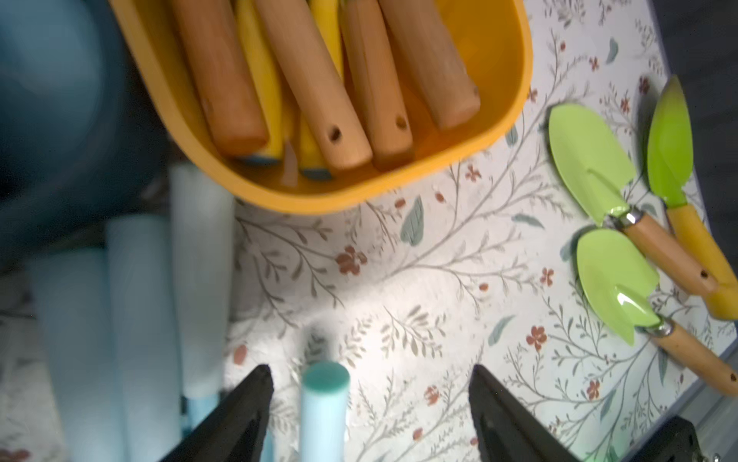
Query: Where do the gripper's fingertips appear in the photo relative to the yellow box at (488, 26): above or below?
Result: Below.
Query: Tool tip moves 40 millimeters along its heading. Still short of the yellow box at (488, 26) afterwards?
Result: Yes.
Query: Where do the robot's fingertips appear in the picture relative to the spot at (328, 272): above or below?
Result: Below.
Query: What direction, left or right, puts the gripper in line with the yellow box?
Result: right
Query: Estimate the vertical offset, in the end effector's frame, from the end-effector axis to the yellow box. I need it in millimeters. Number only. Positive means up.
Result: +115
